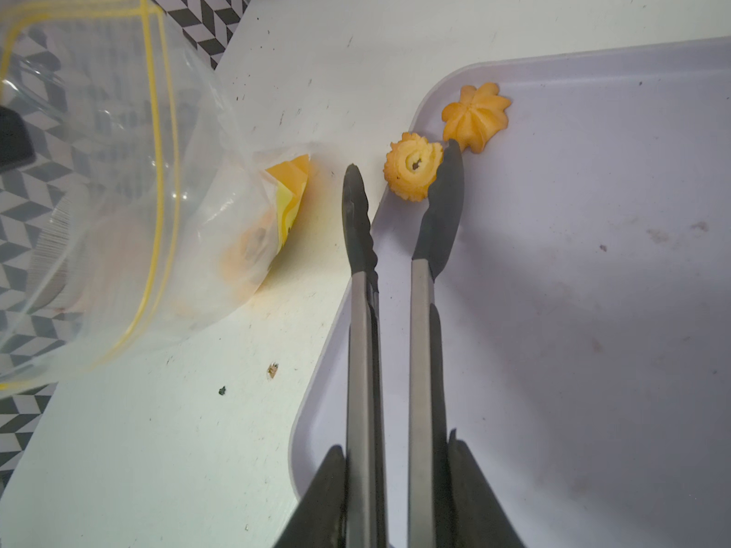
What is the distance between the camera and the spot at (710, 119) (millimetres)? 142
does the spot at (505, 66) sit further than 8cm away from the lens Yes
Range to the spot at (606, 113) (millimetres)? 165
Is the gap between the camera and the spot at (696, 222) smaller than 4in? No
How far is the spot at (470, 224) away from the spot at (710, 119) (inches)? 4.4
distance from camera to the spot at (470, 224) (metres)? 0.181
